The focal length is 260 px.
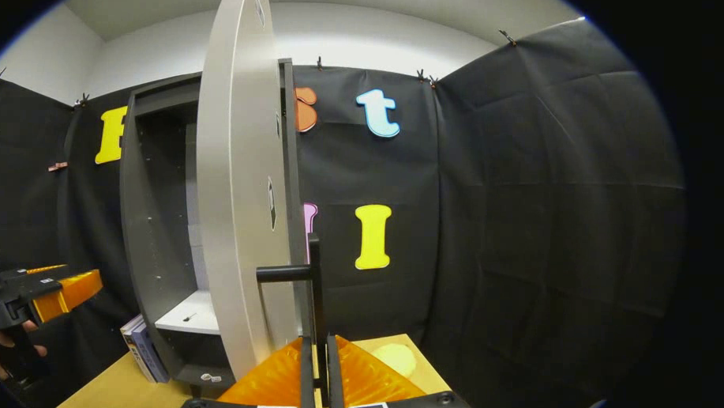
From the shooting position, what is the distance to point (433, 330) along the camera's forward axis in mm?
1180

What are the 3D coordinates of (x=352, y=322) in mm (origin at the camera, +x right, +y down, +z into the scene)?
(-24, 642, 1099)

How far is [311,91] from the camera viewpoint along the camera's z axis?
100.2 centimetres

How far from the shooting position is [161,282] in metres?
0.425

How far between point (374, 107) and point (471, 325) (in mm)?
1188

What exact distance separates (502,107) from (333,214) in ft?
2.805

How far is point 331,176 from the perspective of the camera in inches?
41.02

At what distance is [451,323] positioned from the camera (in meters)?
1.073

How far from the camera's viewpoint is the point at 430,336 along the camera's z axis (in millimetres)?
1189

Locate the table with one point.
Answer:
(121, 407)

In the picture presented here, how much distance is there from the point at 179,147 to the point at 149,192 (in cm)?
20.6

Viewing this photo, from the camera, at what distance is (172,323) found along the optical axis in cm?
37.4

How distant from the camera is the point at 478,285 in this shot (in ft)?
3.147

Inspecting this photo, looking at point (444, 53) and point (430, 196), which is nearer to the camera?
point (430, 196)

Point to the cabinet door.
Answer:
(235, 194)

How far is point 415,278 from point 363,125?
33.59 inches

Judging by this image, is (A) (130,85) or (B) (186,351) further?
(A) (130,85)

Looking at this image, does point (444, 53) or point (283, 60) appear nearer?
point (283, 60)

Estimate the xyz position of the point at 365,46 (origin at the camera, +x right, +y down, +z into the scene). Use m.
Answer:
(0.080, -1.044, 1.219)
